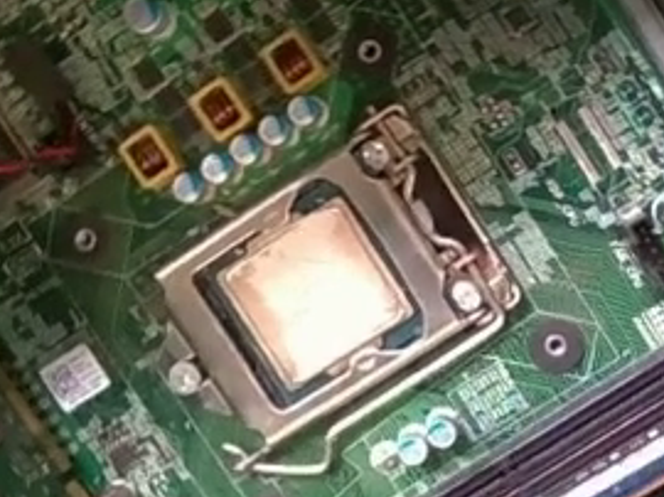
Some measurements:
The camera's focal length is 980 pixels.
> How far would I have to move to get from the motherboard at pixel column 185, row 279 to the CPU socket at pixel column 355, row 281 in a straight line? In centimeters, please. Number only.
3.7
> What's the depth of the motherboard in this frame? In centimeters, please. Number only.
21.0
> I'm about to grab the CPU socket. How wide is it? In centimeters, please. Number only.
7.0
